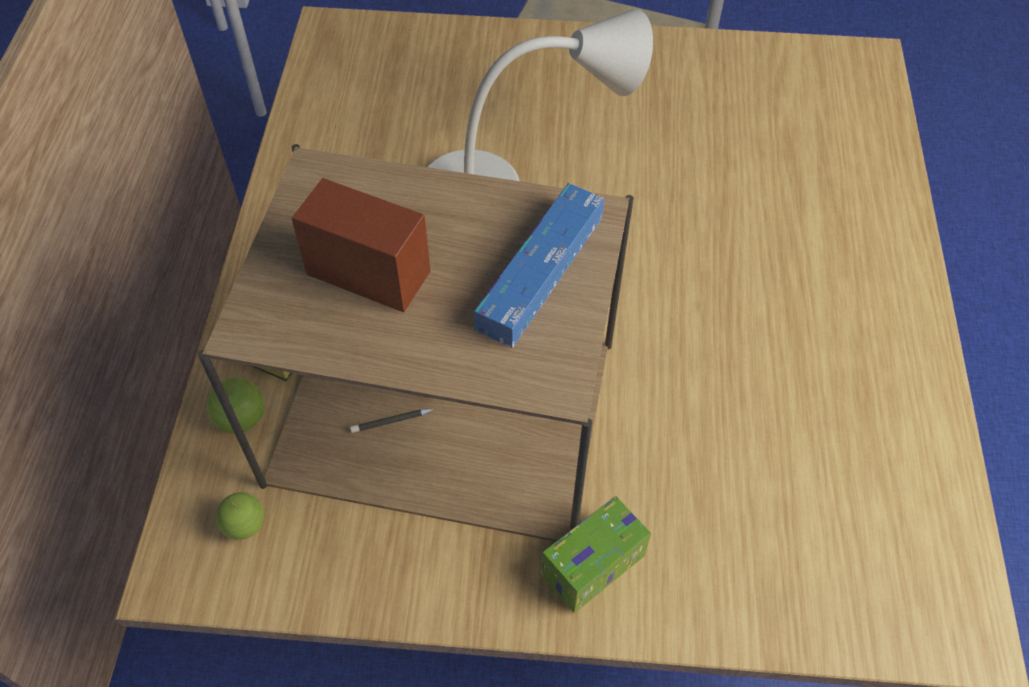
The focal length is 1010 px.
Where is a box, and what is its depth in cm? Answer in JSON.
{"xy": [539, 265], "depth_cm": 110.3}
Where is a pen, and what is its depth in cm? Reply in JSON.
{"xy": [388, 420], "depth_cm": 138.6}
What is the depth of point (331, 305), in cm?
111.9
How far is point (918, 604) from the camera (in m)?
1.260
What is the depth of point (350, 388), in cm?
142.4
